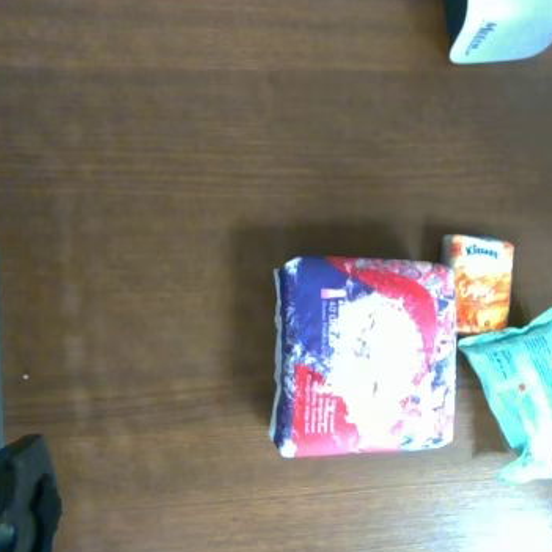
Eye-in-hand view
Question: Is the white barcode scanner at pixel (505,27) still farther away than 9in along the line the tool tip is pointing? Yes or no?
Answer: Yes.

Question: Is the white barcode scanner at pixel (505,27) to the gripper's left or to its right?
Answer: Right.

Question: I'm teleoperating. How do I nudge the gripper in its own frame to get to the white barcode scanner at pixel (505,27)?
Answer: Right: 5.9in / up: 2.9in / forward: 14.5in.

